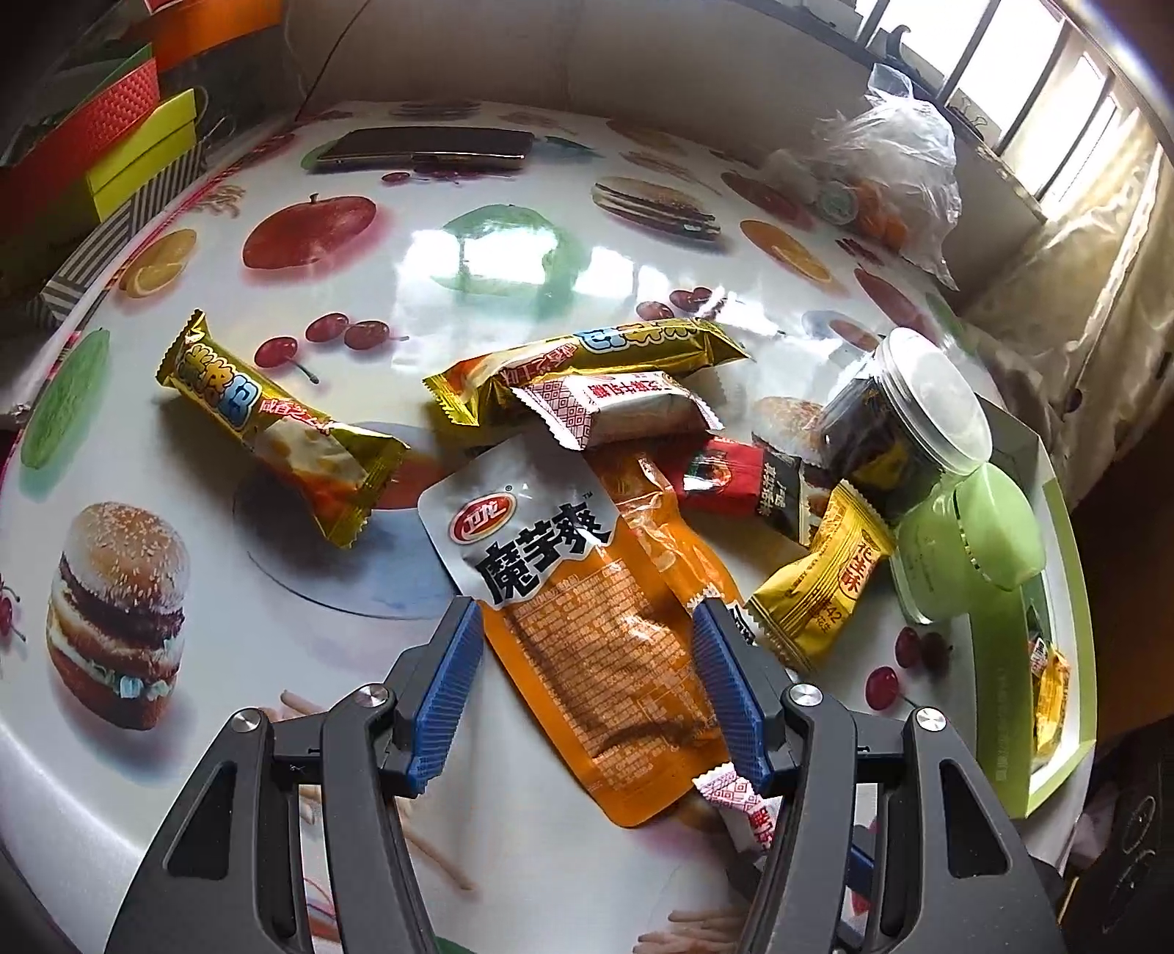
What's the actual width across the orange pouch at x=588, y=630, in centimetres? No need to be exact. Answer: 5
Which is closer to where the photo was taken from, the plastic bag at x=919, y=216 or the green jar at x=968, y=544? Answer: green jar
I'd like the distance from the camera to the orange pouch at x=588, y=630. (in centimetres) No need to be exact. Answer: 12
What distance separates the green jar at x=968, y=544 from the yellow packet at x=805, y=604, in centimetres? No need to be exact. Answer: 8
